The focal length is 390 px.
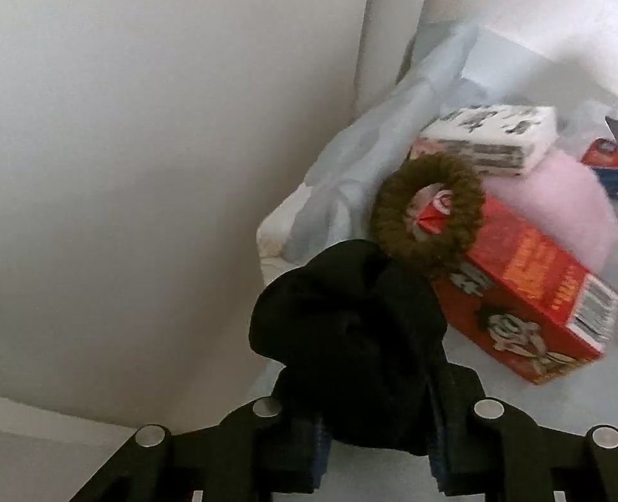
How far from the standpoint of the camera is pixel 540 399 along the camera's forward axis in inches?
6.02

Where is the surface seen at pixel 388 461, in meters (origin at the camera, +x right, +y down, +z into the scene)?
(0.030, 0.088, 0.143)

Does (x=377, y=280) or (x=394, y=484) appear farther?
(x=394, y=484)

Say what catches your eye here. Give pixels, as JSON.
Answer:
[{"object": "brown ring", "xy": [430, 216]}]

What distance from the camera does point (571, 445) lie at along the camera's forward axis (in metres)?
0.055

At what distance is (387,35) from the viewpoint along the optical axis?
10.00 inches

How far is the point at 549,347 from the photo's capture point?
134mm

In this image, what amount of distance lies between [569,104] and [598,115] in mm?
26

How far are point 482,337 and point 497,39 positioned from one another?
0.222 meters

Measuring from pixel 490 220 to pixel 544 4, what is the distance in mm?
187

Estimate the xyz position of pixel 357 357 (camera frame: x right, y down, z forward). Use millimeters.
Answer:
(9, 22, 77)

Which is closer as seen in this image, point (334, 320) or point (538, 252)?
point (334, 320)

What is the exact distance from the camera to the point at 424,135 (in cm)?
21.1

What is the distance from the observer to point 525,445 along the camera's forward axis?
5.4cm

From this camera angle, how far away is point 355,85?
10.96 inches

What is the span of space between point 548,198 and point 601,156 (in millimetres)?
77

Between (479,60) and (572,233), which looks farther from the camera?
(479,60)

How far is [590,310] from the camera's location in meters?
0.125
